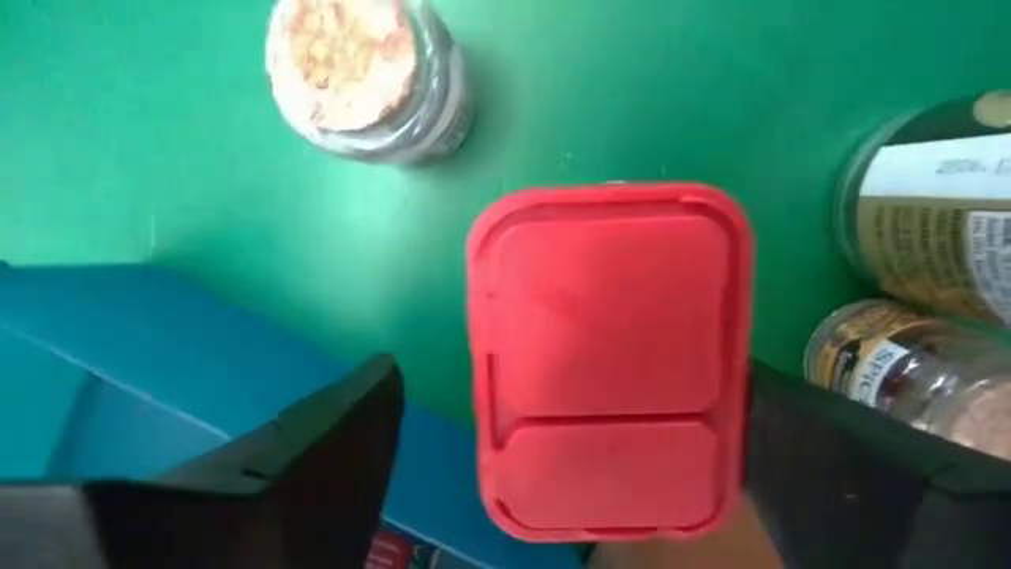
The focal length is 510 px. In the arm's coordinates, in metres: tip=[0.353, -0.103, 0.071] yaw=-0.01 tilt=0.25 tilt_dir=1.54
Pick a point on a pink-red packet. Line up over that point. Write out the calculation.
Pink-red packet: pixel (607, 364)
Spot straight below the gripper: (557, 378)
Offset right in the picture ≈ 0.006 m
Offset up in the picture ≈ 0.009 m
Picture right, in the arm's axes = (cos(yaw), sin(yaw)) = (cos(-0.01), sin(-0.01)) = (1.000, -0.010)
Picture up, in the arm's axes = (-sin(yaw), cos(yaw)) = (0.010, 1.000)
Move = offset right · picture right + offset up · picture up = 0.006 · (1.000, -0.010) + 0.009 · (0.010, 1.000) = (0.006, 0.009) m
Goal = tip + move = (0.353, -0.103) + (0.006, 0.009) = (0.359, -0.094) m
Length of the move = √(0.006² + 0.009²) = 0.011 m
Already lined up (within 0.02 m)? 0.011 < 0.02, so yes
